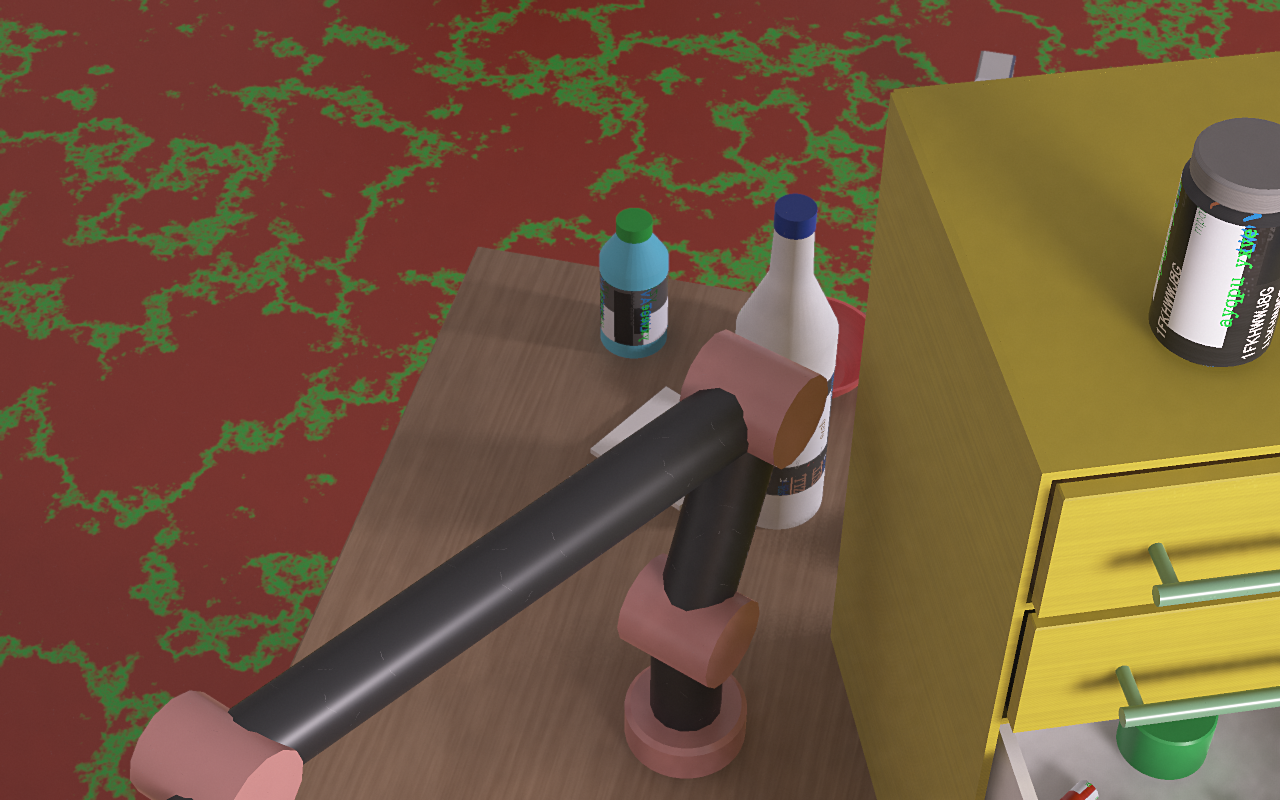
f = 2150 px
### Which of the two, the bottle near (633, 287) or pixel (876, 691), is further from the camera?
The bottle near (633, 287).

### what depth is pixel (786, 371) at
Roughly 4.5 feet.

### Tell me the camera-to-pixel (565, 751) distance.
Roughly 5.1 feet.

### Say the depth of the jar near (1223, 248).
Roughly 3.4 feet.

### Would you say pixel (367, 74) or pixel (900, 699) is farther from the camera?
Pixel (367, 74).

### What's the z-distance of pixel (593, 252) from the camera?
Roughly 10.3 feet.

